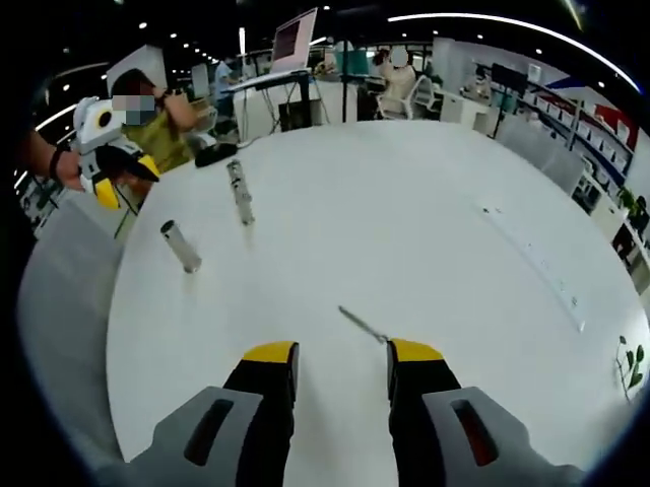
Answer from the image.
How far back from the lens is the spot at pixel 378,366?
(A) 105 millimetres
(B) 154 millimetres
B
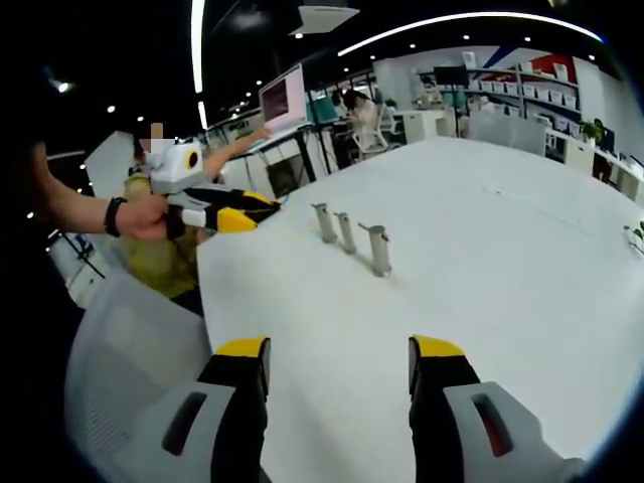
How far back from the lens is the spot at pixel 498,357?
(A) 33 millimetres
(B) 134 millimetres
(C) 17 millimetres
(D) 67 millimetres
B
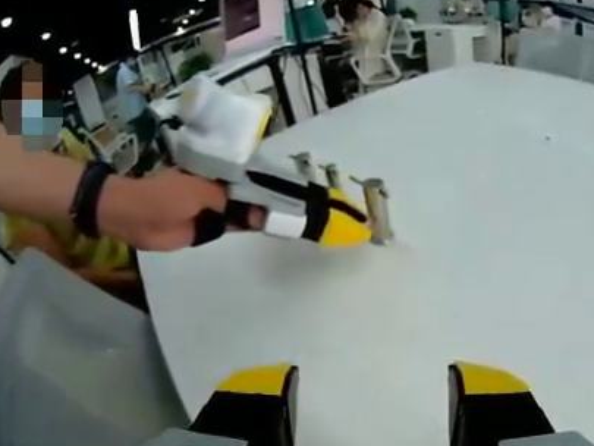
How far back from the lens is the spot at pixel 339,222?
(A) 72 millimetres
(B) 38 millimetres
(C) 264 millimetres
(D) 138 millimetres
C
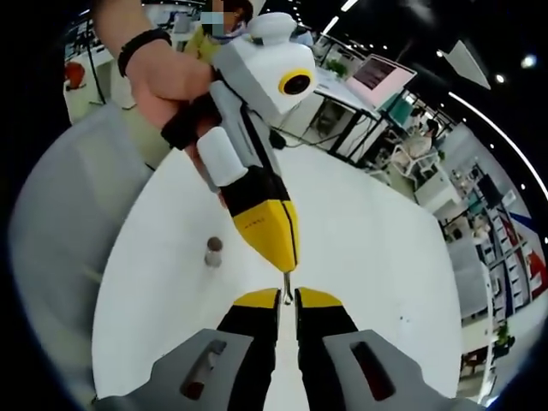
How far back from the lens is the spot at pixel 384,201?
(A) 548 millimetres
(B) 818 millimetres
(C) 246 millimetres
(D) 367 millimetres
A
